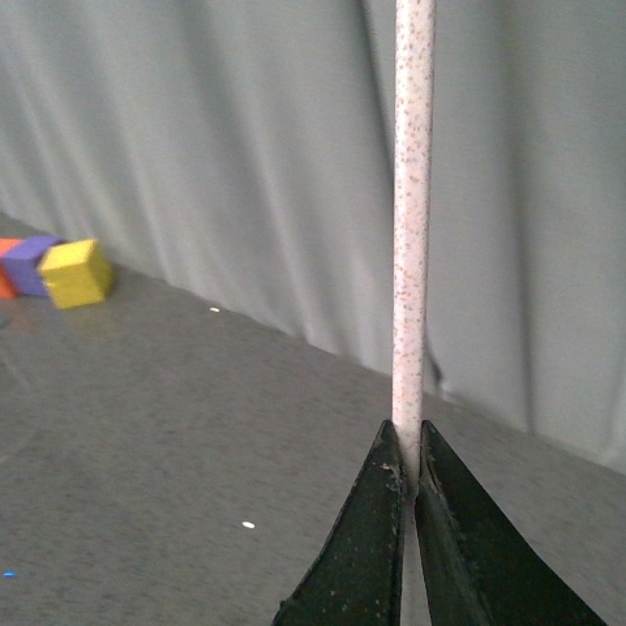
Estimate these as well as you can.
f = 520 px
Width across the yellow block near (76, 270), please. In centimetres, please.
It's about 8.1 cm across.
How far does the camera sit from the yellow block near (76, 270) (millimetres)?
643 mm from the camera.
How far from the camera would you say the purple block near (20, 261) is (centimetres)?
The purple block near (20, 261) sits about 66.1 cm away.
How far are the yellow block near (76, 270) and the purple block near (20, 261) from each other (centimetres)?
About 8.5 cm, straight-line.
